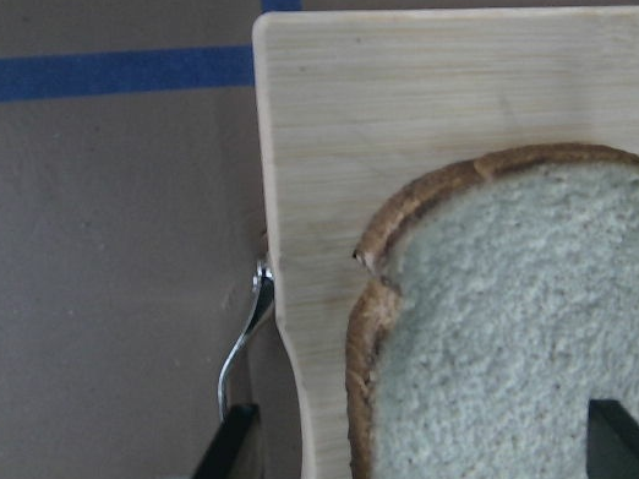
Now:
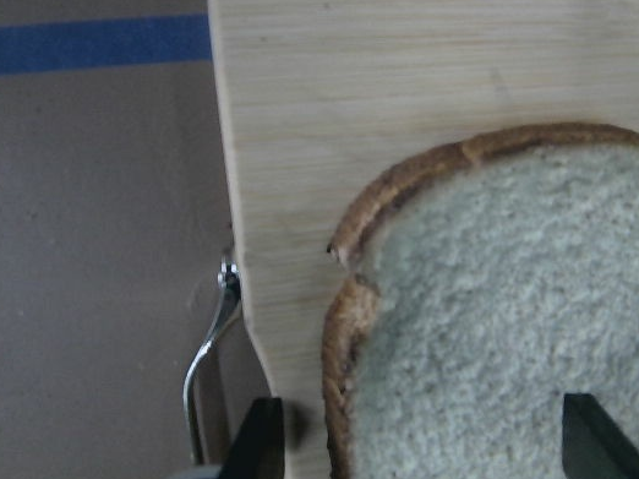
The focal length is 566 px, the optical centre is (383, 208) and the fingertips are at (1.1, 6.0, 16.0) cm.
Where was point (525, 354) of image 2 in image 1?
[529, 350]
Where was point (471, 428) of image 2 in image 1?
[480, 418]
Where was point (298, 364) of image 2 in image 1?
[324, 359]
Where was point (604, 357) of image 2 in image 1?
[599, 353]
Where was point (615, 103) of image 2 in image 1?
[607, 126]
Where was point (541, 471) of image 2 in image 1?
[543, 459]
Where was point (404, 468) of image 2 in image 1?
[419, 455]
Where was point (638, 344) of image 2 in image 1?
[630, 342]
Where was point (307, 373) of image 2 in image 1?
[332, 367]
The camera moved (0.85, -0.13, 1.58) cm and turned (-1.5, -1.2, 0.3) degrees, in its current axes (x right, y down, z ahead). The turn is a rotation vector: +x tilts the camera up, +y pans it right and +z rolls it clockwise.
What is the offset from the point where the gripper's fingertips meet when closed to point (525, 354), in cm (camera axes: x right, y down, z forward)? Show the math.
In image 1: (529, 350)
Lens distortion: small
Without the rotation = (529, 350) rotated by (1.5, 1.2, -0.3) degrees = (541, 334)
Parallax in y = 334 - 354 = -20 px
Pixels from centre = 334 - 208 = 126 px
Depth = (focal length * move down - pixels from centre * move ahead) / parallax = (566 * (-0.13) - 126 * 1.58) / (-20) = (-73.58 - 199.08) / (-20) = -272.66 / (-20) = 13.6 cm
Right of the camera = (x - centre x) * depth / focal length = (525 - 383) * 13.6 / 566 = 3.4 cm
Down from the camera = (y - centre y) * depth / focal length = (354 - 208) * 13.6 / 566 = 3.5 cm
Offset = (right, down, depth) - fingertips = (3.4, 3.5, 13.6) - (1.1, 6.0, 16.0) = (2.3, -2.5, -2.4) cm
Would closing now pinch that exact spot? no
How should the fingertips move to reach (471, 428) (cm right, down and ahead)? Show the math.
In image 1: (480, 418)
Lens distortion: small
Without the rotation = (480, 418) rotated by (1.5, 1.2, -0.3) degrees = (492, 402)
Parallax in y = 402 - 428 = -26 px
Pixels from centre = 402 - 208 = 194 px
Depth = (focal length * move down - pixels from centre * move ahead) / parallax = (566 * (-0.13) - 194 * 1.58) / (-26) = (-73.58 - 306.52) / (-26) = -380.1 / (-26) = 14.6 cm
Right of the camera = (x - centre x) * depth / focal length = (471 - 383) * 14.6 / 566 = 2.3 cm
Down from the camera = (y - centre y) * depth / focal length = (428 - 208) * 14.6 / 566 = 5.7 cm
Offset = (right, down, depth) - fingertips = (2.3, 5.7, 14.6) - (1.1, 6.0, 16.0) = (1.2, -0.3, -1.4) cm
Would closing now pinch that exact spot? yes
